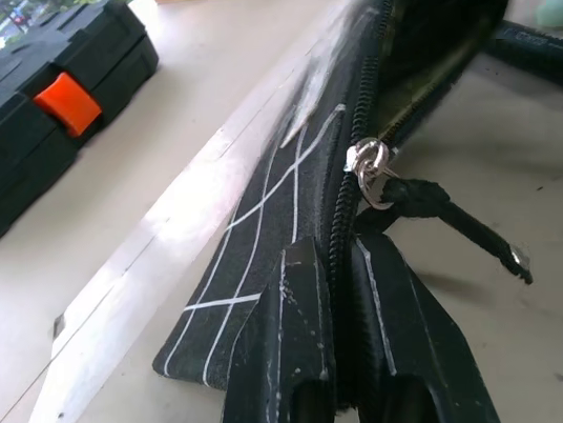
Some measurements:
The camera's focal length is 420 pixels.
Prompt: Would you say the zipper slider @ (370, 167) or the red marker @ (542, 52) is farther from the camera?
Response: the red marker

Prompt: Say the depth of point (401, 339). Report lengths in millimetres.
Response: approx. 61mm

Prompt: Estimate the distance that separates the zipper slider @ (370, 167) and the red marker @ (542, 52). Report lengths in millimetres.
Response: approx. 158mm

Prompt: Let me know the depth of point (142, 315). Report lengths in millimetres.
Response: approx. 193mm

